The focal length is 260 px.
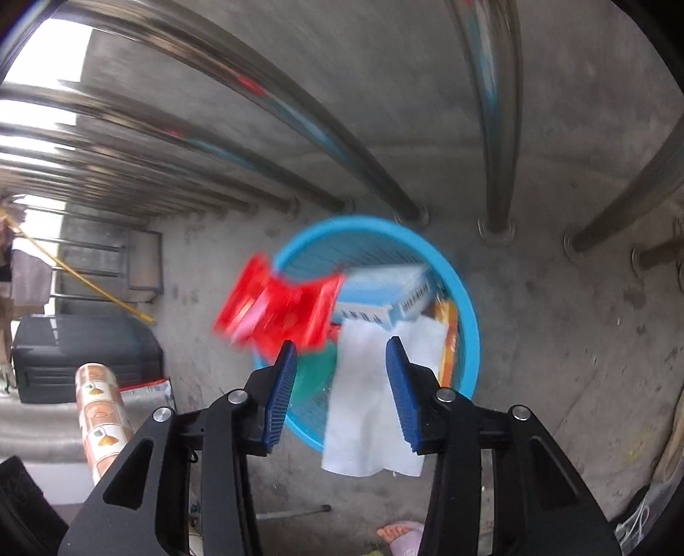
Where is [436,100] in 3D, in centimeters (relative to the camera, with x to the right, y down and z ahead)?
(13.5, -25.7, 28.7)

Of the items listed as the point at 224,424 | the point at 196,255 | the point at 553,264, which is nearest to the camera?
the point at 224,424

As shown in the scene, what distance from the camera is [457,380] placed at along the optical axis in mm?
199

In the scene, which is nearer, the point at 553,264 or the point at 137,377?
the point at 553,264

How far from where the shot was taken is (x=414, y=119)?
35.0cm

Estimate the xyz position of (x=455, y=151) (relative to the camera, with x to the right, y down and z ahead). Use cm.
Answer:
(20.4, -23.3, 39.4)

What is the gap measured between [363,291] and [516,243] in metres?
0.283

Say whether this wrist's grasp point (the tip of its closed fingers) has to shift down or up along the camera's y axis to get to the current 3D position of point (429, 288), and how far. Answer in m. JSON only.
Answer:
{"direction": "up", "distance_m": 0.032}

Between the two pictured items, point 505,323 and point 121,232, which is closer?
point 505,323

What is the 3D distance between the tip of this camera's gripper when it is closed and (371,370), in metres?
0.084

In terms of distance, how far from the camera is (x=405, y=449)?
182 millimetres

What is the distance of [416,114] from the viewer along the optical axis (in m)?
0.336

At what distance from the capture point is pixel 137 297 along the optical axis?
1.021 metres

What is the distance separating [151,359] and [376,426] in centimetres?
120.5

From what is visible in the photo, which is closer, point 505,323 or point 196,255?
point 505,323

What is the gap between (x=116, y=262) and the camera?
1146 mm

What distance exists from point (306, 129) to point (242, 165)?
16.0cm

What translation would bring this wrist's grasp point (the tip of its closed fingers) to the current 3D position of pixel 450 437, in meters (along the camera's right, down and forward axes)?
(0.028, 0.004, -0.073)

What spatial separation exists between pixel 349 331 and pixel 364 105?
341mm

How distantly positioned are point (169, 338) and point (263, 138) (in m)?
0.929

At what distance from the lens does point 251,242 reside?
26.29 inches

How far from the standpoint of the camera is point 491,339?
354mm

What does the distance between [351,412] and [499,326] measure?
282 millimetres

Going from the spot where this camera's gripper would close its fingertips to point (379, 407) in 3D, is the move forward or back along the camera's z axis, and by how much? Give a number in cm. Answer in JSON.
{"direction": "forward", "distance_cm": 6.6}

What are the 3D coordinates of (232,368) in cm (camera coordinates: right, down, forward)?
(-31.1, 24.6, 68.7)

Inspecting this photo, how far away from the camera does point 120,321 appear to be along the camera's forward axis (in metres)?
1.003

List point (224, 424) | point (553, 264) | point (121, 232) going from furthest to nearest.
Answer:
point (121, 232)
point (553, 264)
point (224, 424)
